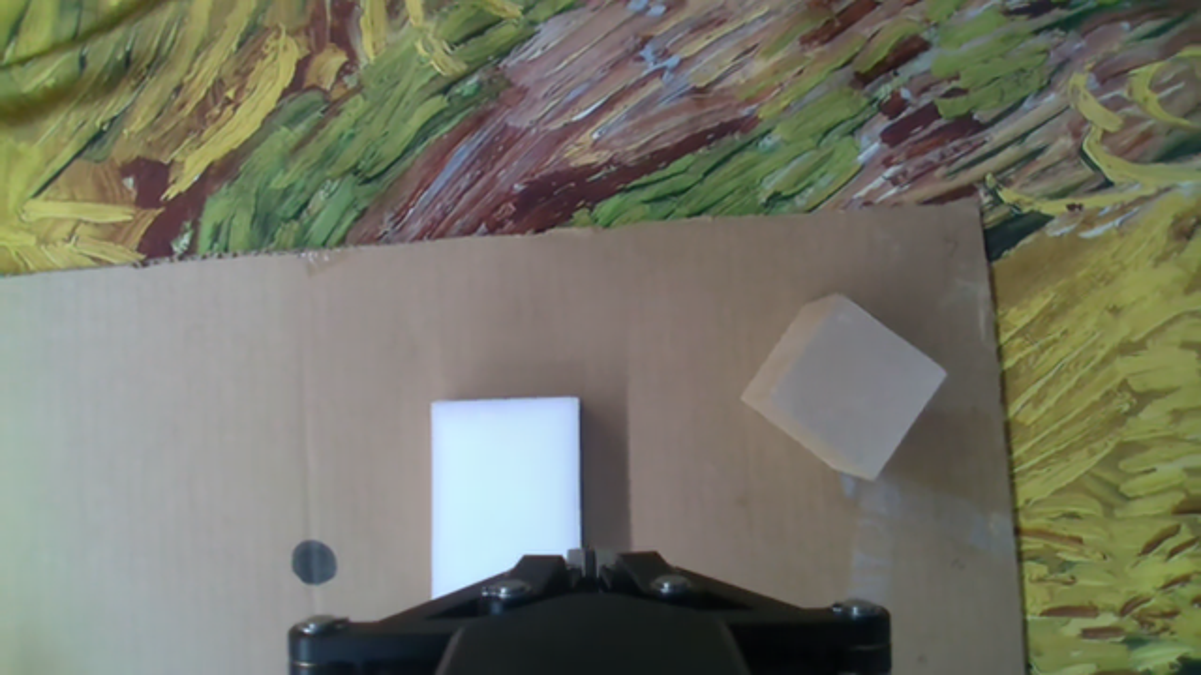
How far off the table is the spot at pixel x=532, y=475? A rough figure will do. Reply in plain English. It's 0.04 m up.
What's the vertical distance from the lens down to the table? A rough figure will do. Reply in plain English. It's 0.43 m up.
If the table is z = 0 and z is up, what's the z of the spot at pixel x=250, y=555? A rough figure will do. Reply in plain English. Its height is 0.00 m.
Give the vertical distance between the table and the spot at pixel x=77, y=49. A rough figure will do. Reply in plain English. It's 0.02 m up.
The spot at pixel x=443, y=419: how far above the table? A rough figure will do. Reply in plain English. It's 0.03 m up.
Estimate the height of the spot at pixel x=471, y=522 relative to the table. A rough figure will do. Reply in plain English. Its height is 0.04 m.
